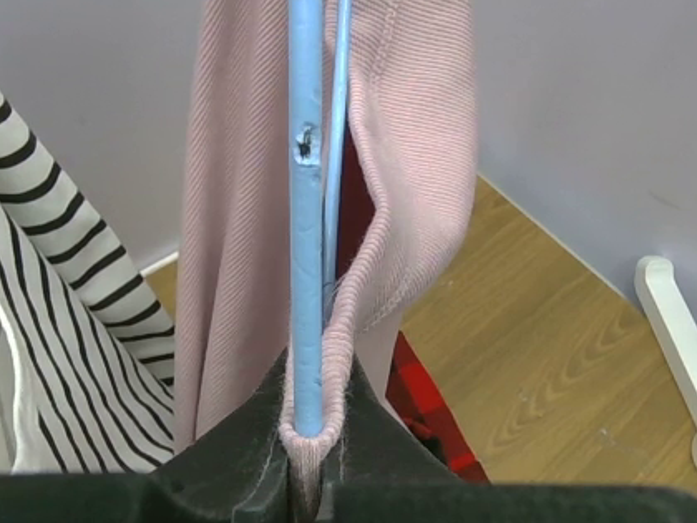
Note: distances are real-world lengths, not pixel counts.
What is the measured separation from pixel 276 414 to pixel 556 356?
48.9 centimetres

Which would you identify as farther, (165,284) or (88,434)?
(165,284)

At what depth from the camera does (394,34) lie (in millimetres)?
152

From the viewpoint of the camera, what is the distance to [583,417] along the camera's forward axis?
518 mm

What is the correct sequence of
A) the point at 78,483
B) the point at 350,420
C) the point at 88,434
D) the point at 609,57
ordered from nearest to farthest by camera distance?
the point at 78,483
the point at 350,420
the point at 88,434
the point at 609,57

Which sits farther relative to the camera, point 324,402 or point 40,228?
point 40,228

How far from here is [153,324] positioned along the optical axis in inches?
13.93

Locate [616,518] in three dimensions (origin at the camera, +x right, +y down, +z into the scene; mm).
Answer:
(13, 13, 32)

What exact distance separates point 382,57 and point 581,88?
0.473 meters

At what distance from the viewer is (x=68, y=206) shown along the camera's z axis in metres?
0.303

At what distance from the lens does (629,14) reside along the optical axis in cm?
50.3

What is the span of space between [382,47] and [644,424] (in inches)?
18.55

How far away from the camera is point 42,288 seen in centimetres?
28.4

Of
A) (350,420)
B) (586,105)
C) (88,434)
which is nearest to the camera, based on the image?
(350,420)

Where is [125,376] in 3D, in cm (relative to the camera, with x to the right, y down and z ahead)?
(-11.4, 5.8, 32.9)

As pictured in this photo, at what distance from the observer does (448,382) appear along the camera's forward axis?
0.525 metres

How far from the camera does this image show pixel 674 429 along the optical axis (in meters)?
0.518

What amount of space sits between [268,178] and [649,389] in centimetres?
49.1

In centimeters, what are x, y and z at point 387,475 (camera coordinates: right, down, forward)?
(0.5, 2.6, 7.7)

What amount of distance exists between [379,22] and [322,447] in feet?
0.331

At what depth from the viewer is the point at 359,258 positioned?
124 millimetres

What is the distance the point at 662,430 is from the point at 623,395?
0.040 meters
